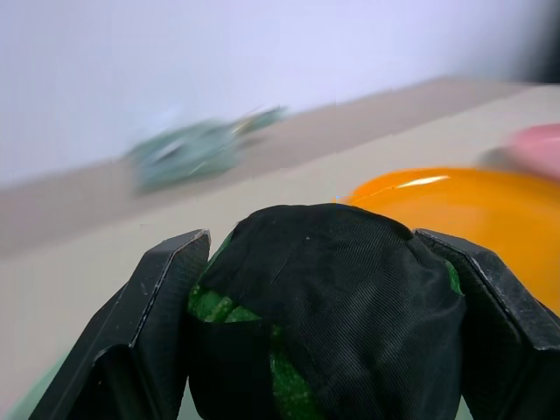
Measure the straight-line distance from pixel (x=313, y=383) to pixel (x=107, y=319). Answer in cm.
Roughly 3.8 cm.
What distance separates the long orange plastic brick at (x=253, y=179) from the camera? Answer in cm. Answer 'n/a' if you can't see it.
n/a
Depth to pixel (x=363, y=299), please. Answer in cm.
Roughly 6.2 cm.
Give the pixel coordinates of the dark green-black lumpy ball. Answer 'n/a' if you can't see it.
(x=332, y=298)
